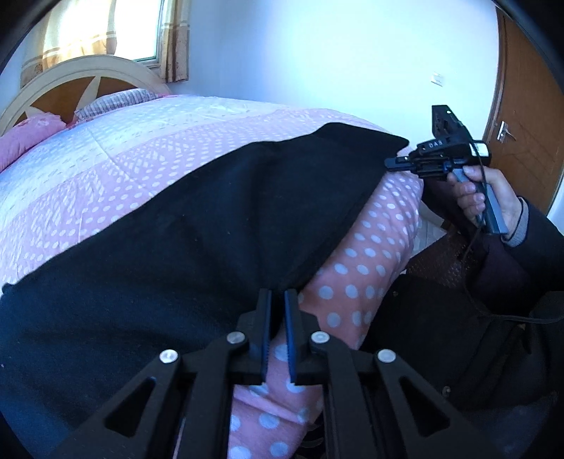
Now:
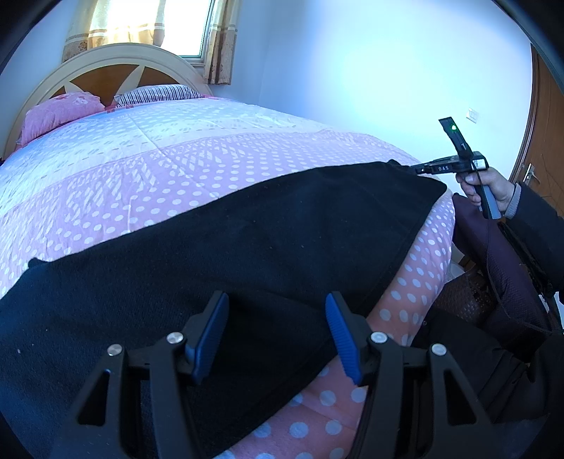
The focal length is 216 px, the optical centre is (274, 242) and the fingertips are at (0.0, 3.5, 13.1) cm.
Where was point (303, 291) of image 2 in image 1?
[228, 281]
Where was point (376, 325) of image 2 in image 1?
[314, 305]
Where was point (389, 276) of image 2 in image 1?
[327, 249]
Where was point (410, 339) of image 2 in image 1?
[367, 316]
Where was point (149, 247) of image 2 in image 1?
[87, 254]
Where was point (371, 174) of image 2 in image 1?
[314, 143]
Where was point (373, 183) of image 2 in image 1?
[317, 151]
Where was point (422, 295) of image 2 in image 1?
[377, 265]
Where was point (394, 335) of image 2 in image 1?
[341, 315]
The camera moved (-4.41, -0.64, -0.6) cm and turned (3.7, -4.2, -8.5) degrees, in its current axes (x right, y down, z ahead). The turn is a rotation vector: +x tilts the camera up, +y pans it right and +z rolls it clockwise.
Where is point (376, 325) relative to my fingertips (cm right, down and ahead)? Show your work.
Same point in image 1: (314, 305)
Lens distortion: too large to triangulate
Estimated depth ≈ 13.3 cm
Right of the camera ≈ 7.2 cm
Down from the camera ≈ 5.9 cm
From the fingertips = (right, down, depth) - fingertips = (7.2, 5.9, 13.3) - (0.0, 3.5, 13.1) = (7.2, 2.4, 0.2) cm
Between the fingers? no
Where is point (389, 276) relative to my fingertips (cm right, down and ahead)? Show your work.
Same point in image 1: (327, 249)
Lens distortion: too large to triangulate
Estimated depth ≈ 15.7 cm
Right of the camera ≈ 9.4 cm
Down from the camera ≈ 2.8 cm
From the fingertips = (right, down, depth) - fingertips = (9.4, 2.8, 15.7) - (0.0, 3.5, 13.1) = (9.4, -0.7, 2.6) cm
Between the fingers? no
